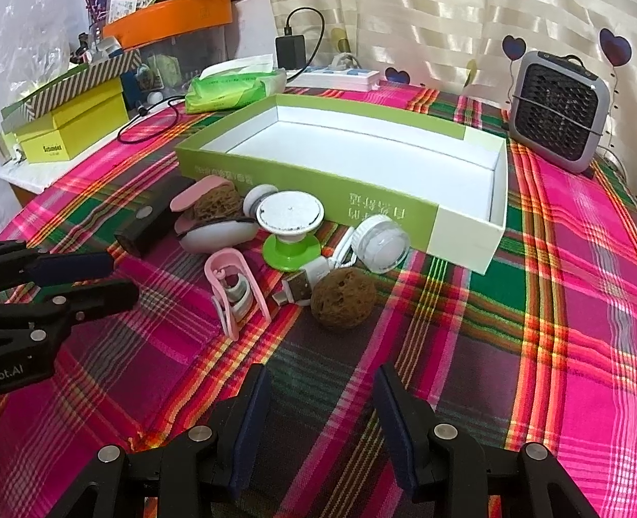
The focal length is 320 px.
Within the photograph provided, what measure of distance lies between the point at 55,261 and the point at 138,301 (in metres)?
0.060

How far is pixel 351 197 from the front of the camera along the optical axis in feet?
0.589

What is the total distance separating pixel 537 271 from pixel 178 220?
24.3 cm

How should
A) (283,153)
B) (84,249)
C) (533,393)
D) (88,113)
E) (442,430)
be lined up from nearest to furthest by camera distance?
1. (442,430)
2. (533,393)
3. (84,249)
4. (283,153)
5. (88,113)

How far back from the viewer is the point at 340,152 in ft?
0.893

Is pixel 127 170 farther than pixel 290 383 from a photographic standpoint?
Yes

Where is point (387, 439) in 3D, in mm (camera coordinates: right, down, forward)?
(22, 56, 85)

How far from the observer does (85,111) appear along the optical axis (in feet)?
1.210

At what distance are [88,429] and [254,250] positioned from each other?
0.139m

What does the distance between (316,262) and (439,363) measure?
0.076 meters

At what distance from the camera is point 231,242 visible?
0.161 meters

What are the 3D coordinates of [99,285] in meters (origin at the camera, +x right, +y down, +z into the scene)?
(-0.109, 0.010, 0.129)

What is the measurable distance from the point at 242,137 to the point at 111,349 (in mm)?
235

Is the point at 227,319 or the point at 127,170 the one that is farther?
the point at 127,170

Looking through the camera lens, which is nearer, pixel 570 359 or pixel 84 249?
pixel 570 359

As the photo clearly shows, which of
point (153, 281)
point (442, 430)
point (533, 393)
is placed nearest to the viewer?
point (442, 430)

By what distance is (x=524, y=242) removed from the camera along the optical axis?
18.7 cm

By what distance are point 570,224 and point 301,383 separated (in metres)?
0.252

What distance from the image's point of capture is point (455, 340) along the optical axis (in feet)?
0.449

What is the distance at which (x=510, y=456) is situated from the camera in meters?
0.062

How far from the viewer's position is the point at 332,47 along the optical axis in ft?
1.633

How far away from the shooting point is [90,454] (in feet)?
0.314

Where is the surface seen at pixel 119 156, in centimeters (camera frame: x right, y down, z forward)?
(-25.8, -14.2, 33.6)
